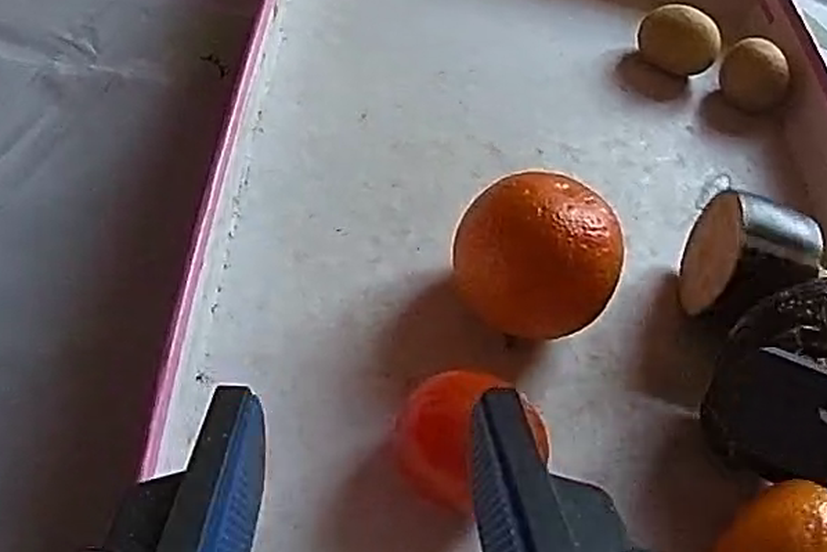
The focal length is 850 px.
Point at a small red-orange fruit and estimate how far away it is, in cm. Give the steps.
Pixel: (447, 437)
Edge pixels: (423, 494), (462, 370)
Size in pixels = sqrt((462 - 423)^2 + (494 - 370)^2) = 130 px
Physical size ≈ 2.6 cm
Distance from the camera = focal length * physical size / size in pixels = 850 * 2.6 / 130 = 17.0 cm
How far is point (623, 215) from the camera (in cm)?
23.6
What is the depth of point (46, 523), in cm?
15.5
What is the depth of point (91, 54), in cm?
24.9
